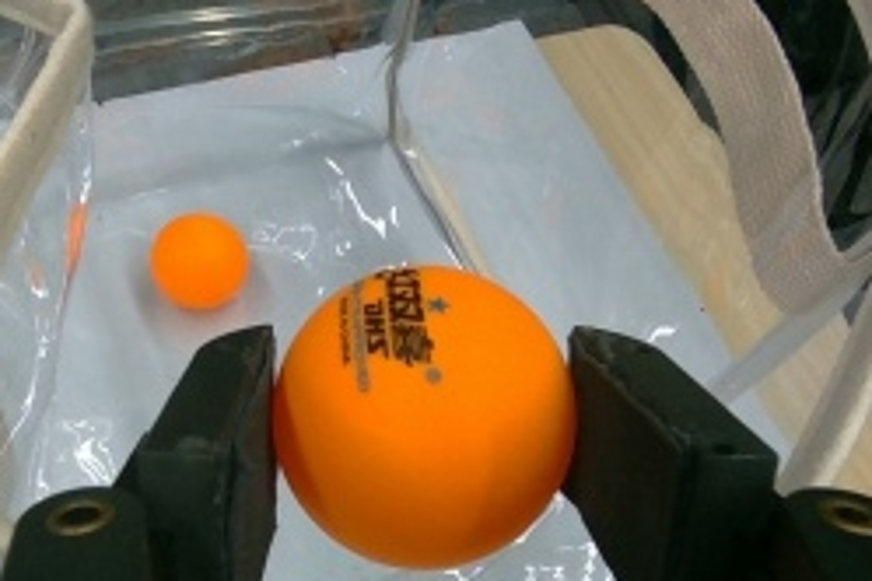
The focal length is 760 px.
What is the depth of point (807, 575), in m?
0.060
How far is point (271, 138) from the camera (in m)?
0.379
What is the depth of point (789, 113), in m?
0.203
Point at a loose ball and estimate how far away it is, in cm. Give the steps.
Position in the image: (201, 257)
Edge pixels: (164, 227), (233, 296)
Size in pixels = sqrt((233 - 164)^2 + (296 - 227)^2) = 98 px
True size ≈ 4.0 cm
Distance from the camera = focal length * true size / size in pixels = 760 * 4.0 / 98 = 31.0 cm
